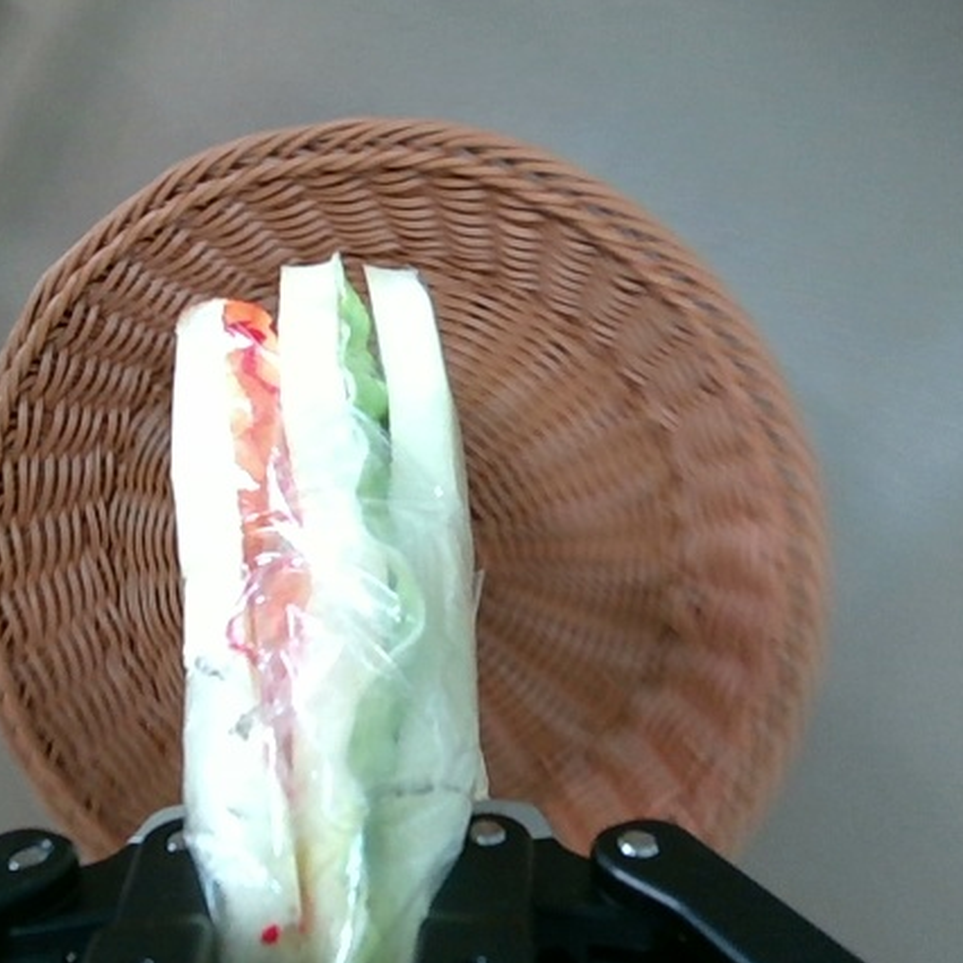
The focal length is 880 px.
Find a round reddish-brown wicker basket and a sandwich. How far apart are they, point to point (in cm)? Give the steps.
Round reddish-brown wicker basket: at (634, 541), depth ~ 31.8 cm
Sandwich: at (322, 631), depth ~ 11.9 cm
Offset across the image ~ 9.3 cm
Depth offset = 31.8 - 11.9 = 19.9 cm
Straight-line distance = sqrt(offset across the image**2 + depth offset**2) = sqrt(9.3**2 + 19.9**2) = 22.0 cm
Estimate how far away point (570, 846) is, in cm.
30.4
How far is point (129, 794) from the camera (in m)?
0.325
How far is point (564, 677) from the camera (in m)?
0.325
